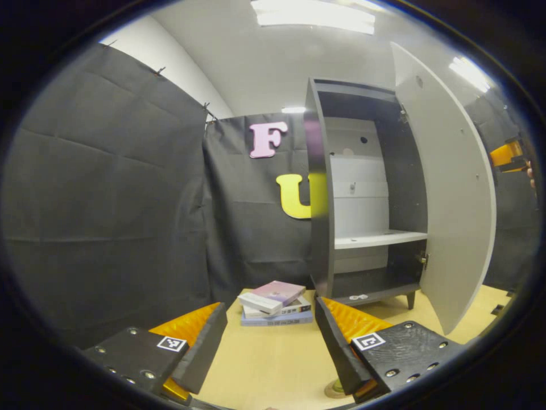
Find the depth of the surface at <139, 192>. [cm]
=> 71.0
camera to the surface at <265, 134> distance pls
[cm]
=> 138.1
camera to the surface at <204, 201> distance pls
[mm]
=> 1197
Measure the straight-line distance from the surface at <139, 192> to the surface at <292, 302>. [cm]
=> 89.7
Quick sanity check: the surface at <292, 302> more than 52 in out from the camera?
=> No
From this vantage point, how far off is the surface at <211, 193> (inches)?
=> 48.4
